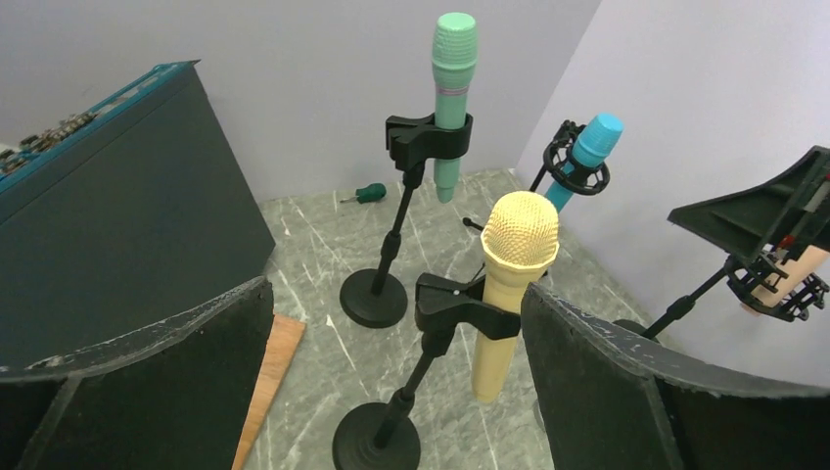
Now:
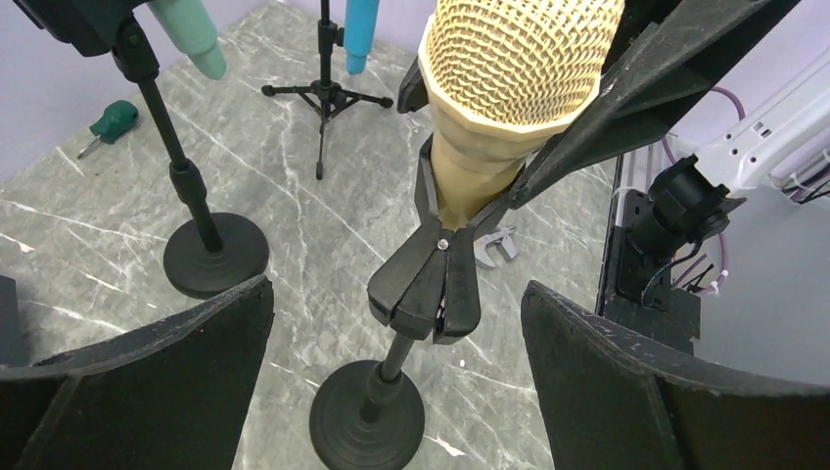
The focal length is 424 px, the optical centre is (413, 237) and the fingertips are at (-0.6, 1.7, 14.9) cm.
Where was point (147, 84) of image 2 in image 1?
[409, 190]
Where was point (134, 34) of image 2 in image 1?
[420, 168]
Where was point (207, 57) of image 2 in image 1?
[445, 190]
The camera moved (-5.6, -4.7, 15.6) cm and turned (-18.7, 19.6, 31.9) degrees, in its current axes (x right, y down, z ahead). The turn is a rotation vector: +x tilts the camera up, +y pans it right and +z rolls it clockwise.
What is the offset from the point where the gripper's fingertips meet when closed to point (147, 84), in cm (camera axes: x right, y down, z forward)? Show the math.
In image 1: (409, 190)
Lens distortion: small, but there's too little parallax to triangulate reliably
Depth by eye ~ 28.6 cm
Right of the camera ~ -18.2 cm
Down from the camera ~ -10.5 cm
From the fingertips = (right, down, depth) - fingertips = (-18.2, -10.5, 28.6) - (-0.6, 1.7, 14.9) = (-17.6, -12.2, 13.7) cm
Would the fingertips close on that exact spot? no
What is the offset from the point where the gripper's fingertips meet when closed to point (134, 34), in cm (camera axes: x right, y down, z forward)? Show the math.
In image 1: (420, 168)
Lens distortion: too large to triangulate
Depth by eye ~ 25.8 cm
Right of the camera ~ -17.3 cm
Down from the camera ~ -12.5 cm
From the fingertips = (right, down, depth) - fingertips = (-17.3, -12.5, 25.8) - (-0.6, 1.7, 14.9) = (-16.7, -14.2, 10.9) cm
Would the fingertips close on that exact spot? no
